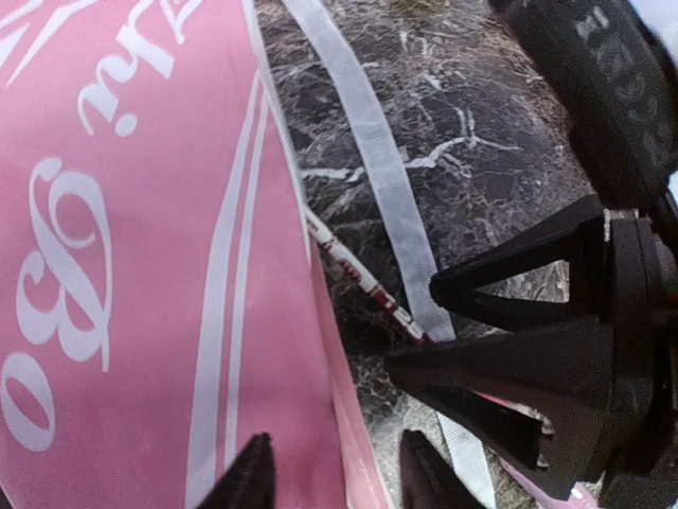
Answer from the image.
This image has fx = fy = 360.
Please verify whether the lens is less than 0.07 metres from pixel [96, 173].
nope

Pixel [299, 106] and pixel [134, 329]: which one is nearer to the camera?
Pixel [134, 329] is nearer the lens.

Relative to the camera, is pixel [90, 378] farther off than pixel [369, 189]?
nope

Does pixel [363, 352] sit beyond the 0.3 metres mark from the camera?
nope

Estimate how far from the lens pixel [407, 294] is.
It's about 0.168 metres away.

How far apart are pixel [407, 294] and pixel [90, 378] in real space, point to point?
~0.139 metres

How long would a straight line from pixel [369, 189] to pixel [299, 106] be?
Just about 0.059 metres.

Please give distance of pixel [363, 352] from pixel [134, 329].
Roughly 0.094 metres in a straight line.

